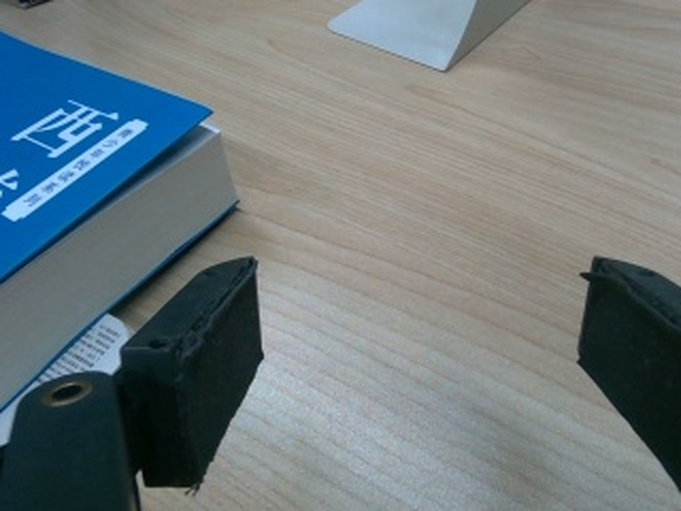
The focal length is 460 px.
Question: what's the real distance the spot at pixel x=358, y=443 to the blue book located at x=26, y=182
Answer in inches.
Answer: approx. 4.7 in

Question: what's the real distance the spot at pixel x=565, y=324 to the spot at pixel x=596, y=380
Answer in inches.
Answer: approx. 2.4 in

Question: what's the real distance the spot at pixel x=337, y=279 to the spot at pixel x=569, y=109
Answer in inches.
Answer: approx. 5.6 in

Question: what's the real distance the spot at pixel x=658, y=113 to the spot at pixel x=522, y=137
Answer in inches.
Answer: approx. 2.7 in

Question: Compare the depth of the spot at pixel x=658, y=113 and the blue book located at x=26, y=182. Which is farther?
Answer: the spot at pixel x=658, y=113

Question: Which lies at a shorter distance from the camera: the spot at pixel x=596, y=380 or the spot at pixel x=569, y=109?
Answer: the spot at pixel x=596, y=380

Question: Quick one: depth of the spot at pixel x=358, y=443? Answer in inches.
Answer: approx. 5.1 in

